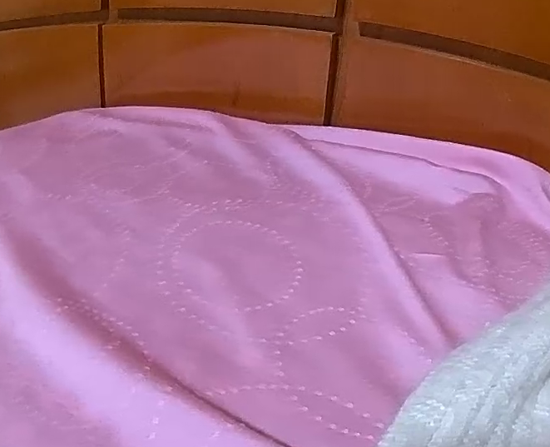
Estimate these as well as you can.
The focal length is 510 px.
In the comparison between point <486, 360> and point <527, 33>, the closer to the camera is point <486, 360>.
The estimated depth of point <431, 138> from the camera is 60.0 cm.
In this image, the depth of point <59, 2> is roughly 78.3 cm.
